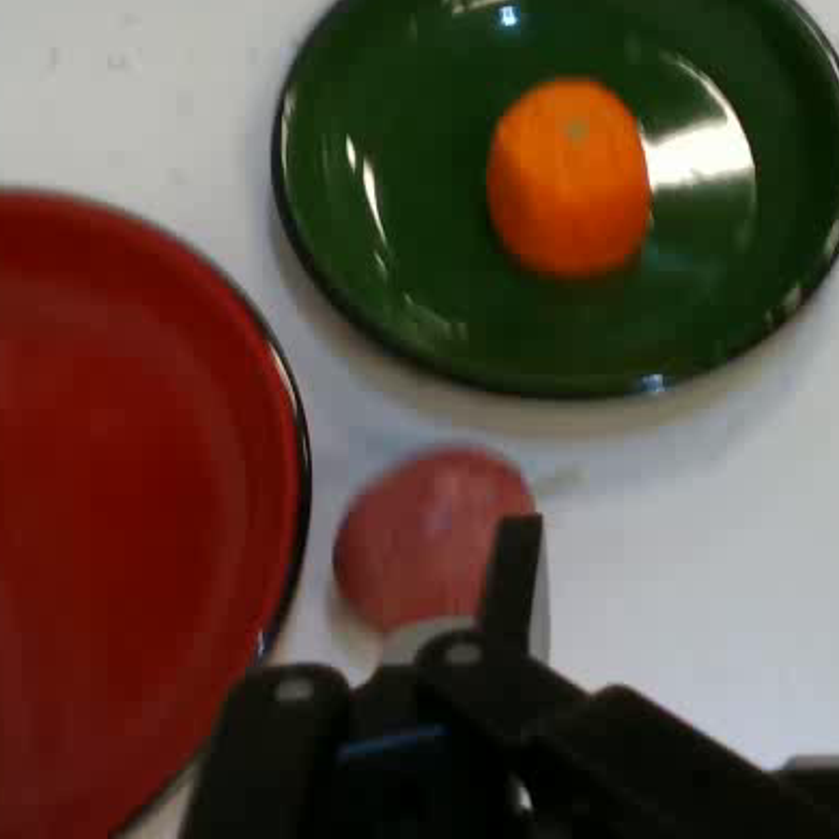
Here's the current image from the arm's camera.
[request] For this photo, is the orange fruit @ (x=569, y=188) or the green plate @ (x=734, y=87) closer to the camera?
[reply] the orange fruit
[request] check: width of the orange fruit @ (x=569, y=188) < 25 mm? Return a boolean.
[reply] false
[request] Please determine how far apart the orange fruit @ (x=569, y=188) and the green plate @ (x=734, y=87) are. No need to be exact.
[reply] 111 mm
